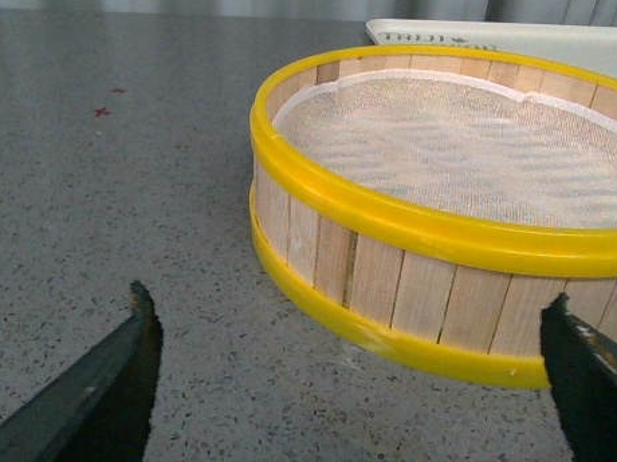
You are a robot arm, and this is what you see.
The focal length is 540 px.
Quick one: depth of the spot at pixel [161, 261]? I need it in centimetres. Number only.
25.0
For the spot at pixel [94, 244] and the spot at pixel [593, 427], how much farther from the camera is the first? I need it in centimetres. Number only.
17.2
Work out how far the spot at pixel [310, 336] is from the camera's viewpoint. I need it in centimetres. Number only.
21.6
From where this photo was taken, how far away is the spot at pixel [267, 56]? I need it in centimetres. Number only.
54.6
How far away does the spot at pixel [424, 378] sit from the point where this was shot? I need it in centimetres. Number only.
20.1
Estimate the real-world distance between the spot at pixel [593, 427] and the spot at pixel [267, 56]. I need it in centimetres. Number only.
51.3
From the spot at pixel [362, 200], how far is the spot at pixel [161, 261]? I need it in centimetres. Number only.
11.3
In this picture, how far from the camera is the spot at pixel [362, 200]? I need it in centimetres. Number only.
18.3
